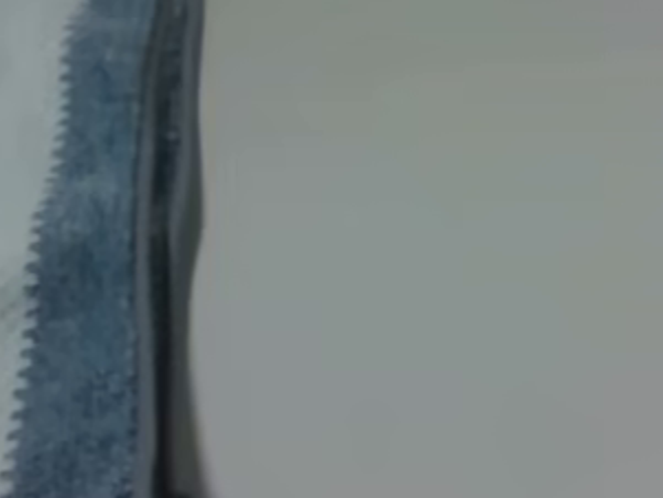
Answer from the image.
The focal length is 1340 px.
Would you say the surface at [181, 239] or the surface at [637, 479] is farther from the camera? surface at [181, 239]
For the log: distance between the surface at [117, 388] and the surface at [395, 252] in meters? No need to be exact. Digits only. 0.12
From the viewpoint of this shot, is the surface at [424, 122] under 0.3 meters away? no
Could you figure out which of the surface at [117, 388] and the surface at [609, 25] is farther away? surface at [609, 25]
Let me know the depth of the surface at [49, 106]. Measure in meters. No need to be exact. Digits only. 0.53
